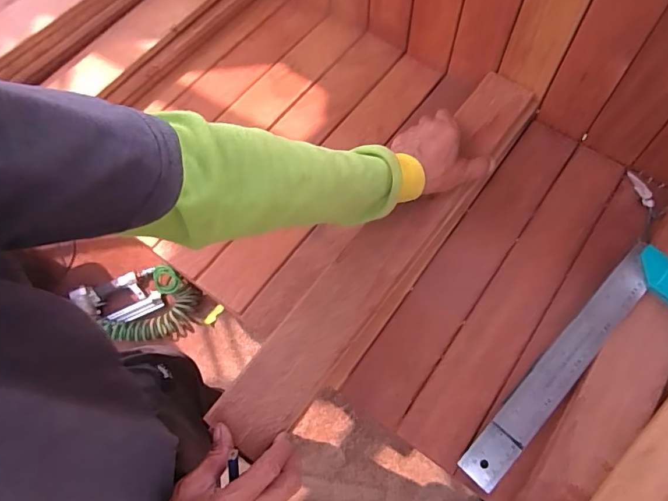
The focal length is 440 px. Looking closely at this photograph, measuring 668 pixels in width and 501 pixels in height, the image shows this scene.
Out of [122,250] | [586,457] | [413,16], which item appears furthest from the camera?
[122,250]

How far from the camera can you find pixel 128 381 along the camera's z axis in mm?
385

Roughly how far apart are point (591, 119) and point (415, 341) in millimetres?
341

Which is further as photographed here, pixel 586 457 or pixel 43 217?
pixel 586 457

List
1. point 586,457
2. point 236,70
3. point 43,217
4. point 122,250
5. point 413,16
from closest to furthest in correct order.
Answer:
point 43,217 < point 586,457 < point 413,16 < point 236,70 < point 122,250

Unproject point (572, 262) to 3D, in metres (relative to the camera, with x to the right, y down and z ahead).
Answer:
(0.270, 0.013, 0.472)

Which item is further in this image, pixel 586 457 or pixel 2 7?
pixel 2 7

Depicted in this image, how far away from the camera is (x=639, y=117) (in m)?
0.468

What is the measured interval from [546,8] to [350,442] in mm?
1087

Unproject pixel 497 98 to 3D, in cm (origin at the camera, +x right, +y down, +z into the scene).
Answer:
(20.4, -18.8, 53.3)

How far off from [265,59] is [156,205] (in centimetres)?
44.0

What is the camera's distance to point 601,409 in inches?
15.26

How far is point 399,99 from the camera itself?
22.93 inches

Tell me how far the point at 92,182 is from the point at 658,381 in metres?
0.482

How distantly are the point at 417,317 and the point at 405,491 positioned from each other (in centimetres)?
87.0

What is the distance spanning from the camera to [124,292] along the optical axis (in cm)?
140.4

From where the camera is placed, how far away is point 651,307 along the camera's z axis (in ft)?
1.359

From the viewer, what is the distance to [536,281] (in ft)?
1.534

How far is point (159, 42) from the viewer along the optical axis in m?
0.615

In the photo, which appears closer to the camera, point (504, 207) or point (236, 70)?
point (504, 207)

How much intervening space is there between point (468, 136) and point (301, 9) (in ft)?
1.093

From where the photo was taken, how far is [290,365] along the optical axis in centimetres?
42.7

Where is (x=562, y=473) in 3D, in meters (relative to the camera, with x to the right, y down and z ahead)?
(0.204, 0.199, 0.371)
